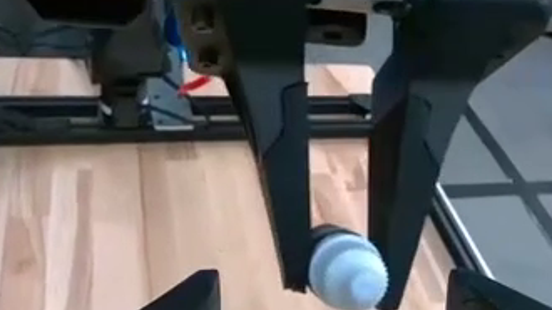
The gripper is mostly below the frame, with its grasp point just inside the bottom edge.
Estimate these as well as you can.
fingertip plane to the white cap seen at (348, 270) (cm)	1.3
